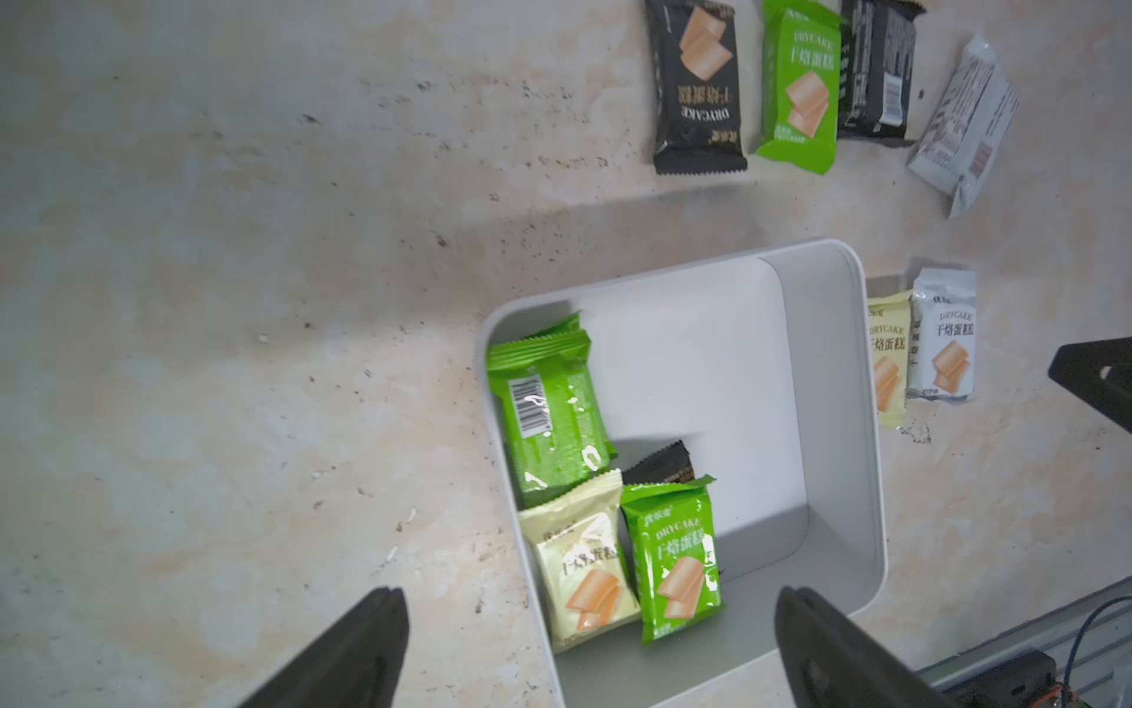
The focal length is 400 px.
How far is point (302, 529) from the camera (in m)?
0.19
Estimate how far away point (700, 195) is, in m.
0.22
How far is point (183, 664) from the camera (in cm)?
18.5
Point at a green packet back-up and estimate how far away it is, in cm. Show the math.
Pixel: (552, 424)
Opposite edges: (532, 337), (573, 486)
Size in pixels = sqrt((573 - 532)**2 + (486 - 337)**2) = 155 px
Actual size ~ 6.9 cm
Depth = focal length * actual size / size in pixels = 400 * 6.9 / 155 = 17.8 cm
